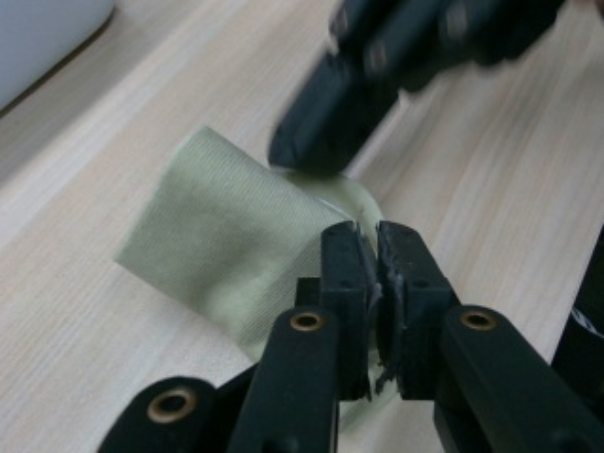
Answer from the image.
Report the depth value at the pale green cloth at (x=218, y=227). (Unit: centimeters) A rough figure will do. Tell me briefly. About 10 centimetres.
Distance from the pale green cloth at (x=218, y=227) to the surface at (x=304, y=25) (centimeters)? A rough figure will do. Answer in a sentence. It's about 15 centimetres.
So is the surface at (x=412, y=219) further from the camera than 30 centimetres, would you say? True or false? False
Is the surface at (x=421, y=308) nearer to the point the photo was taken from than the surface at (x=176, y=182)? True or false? True
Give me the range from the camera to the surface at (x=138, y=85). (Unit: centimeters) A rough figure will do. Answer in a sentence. It's 20 centimetres away.
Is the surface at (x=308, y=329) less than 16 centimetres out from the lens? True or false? True
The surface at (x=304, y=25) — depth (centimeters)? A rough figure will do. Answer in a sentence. It's 20 centimetres away.
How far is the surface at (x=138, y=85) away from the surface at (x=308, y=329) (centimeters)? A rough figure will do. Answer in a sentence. The distance is about 17 centimetres.
